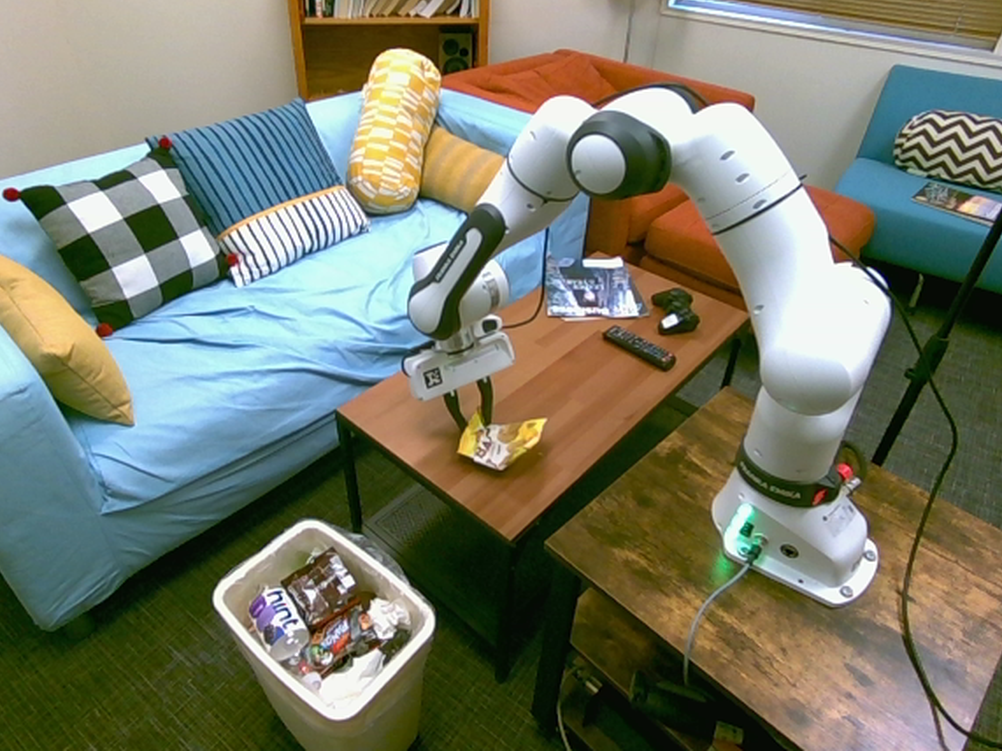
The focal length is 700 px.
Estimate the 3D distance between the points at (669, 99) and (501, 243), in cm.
28.5
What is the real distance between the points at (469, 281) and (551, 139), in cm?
23.5
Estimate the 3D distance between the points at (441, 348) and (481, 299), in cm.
15.2
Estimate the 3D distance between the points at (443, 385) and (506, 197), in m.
0.400
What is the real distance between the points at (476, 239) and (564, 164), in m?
0.163
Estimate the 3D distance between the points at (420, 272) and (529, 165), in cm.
32.2
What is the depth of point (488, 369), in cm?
125.7
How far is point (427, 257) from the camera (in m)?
1.157
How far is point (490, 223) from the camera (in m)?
0.954
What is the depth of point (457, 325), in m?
1.059
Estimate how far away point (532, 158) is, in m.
0.910
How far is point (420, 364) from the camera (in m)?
1.197
